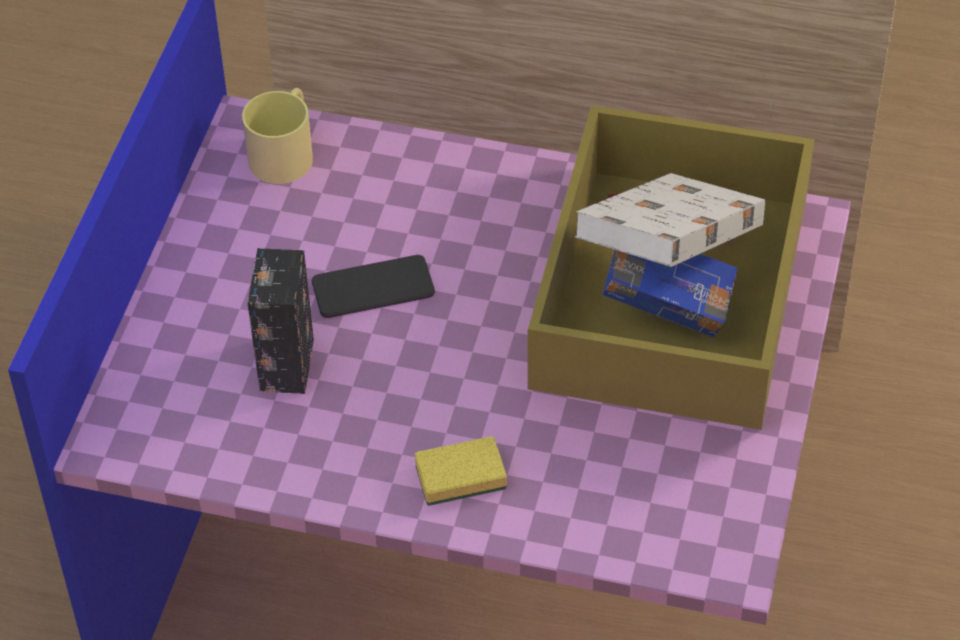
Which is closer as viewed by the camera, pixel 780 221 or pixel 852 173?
pixel 780 221

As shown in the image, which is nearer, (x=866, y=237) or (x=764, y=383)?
(x=764, y=383)

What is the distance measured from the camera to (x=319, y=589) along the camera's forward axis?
3.501 meters

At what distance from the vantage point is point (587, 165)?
10.142ft

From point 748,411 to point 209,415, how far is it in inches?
26.66

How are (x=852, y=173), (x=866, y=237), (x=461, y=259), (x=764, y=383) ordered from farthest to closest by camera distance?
(x=866, y=237) > (x=852, y=173) > (x=461, y=259) > (x=764, y=383)

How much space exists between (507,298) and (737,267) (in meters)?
0.309

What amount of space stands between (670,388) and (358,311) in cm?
43.5

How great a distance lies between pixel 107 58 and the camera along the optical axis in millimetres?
4251

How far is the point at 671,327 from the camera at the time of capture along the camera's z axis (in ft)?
9.913

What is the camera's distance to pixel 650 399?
9.583 feet

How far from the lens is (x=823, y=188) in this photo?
350.8 centimetres

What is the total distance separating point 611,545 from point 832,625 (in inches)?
29.82

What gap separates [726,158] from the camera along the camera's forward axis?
10.242 ft

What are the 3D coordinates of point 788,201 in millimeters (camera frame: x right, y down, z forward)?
(418, -161, 3157)

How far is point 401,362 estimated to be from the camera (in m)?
2.994

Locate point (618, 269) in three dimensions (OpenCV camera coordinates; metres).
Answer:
(0.175, -0.064, 2.937)
